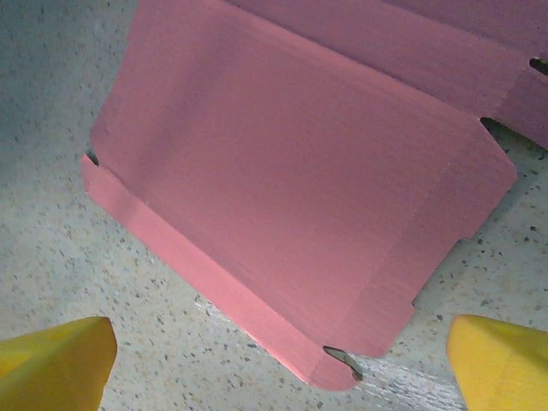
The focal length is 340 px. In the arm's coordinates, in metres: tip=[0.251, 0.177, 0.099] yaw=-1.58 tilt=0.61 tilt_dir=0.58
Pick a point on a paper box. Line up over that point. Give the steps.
Paper box: pixel (291, 154)
Where the gripper would land: (342, 280)
Gap right in the image ≈ -0.026 m
Gap up in the image ≈ 0.068 m
Image right, in the arm's axes = (cos(yaw), sin(yaw)) = (cos(-1.58), sin(-1.58)) = (-0.009, -1.000)
Image up, in the arm's axes = (-sin(yaw), cos(yaw)) = (1.000, -0.009)
Move = gap right · image right + gap up · image up = -0.026 · (-0.009, -1.000) + 0.068 · (1.000, -0.009) = (0.068, 0.025) m
Goal = tip + move = (0.251, 0.177) + (0.068, 0.025) = (0.319, 0.202) m
Distance to move = √(0.068² + 0.025²) = 0.072 m
Already lined up (within 0.02 m)? 0.072 ≥ 0.02, so no
